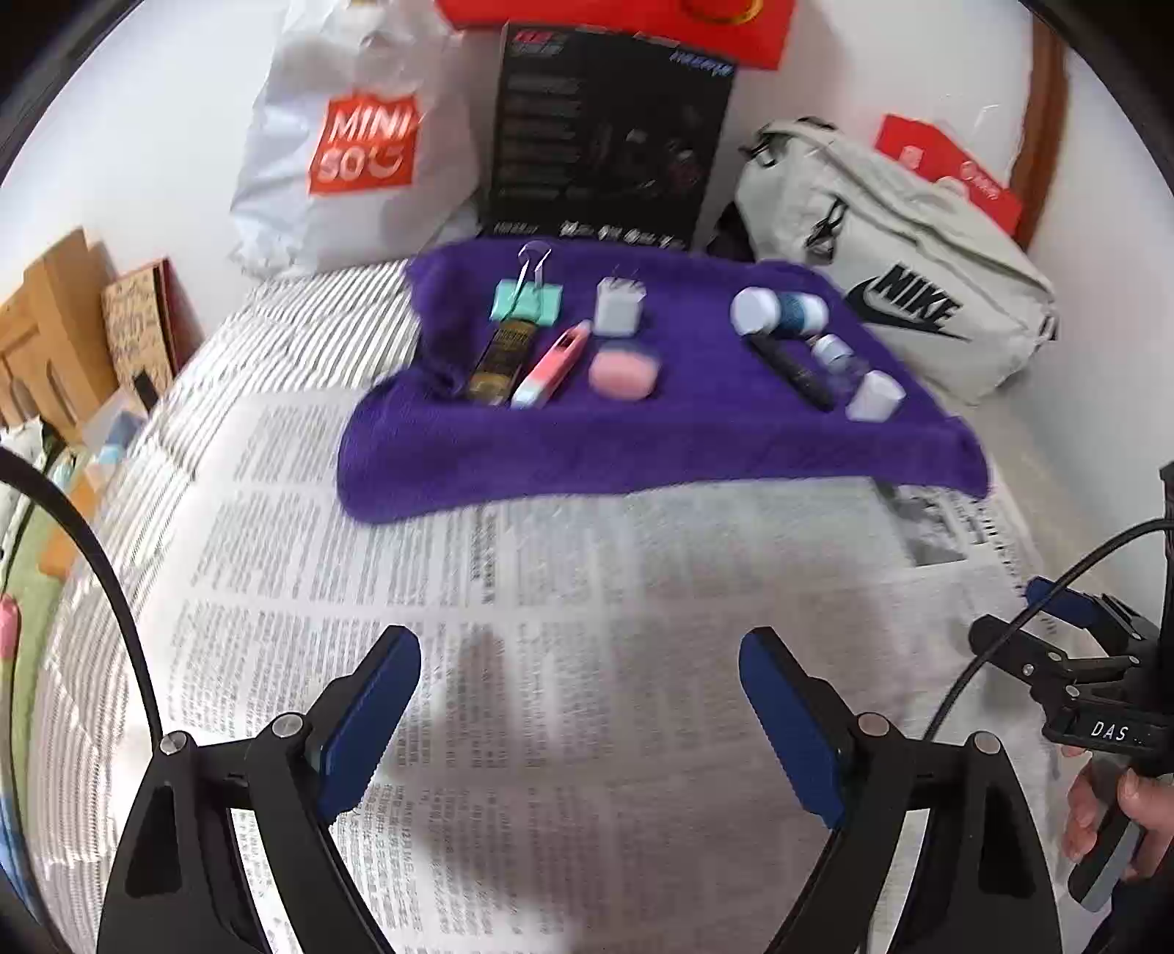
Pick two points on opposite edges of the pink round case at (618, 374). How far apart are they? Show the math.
Actual size ~ 3.5 cm
Endpoints: (589, 369), (656, 381)
Size in pixels = sqrt((656 - 589)**2 + (381 - 369)**2) = 68 px
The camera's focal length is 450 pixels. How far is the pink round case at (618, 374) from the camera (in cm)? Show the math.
Depth = focal length * actual size / size in pixels = 450 * 3.5 / 68 = 23.2 cm
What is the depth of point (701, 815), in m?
0.112
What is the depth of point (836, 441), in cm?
19.7
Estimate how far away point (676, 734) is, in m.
0.131
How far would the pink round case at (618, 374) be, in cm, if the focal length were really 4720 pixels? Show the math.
Depth = focal length * actual size / size in pixels = 4720 * 3.5 / 68 = 242.9 cm
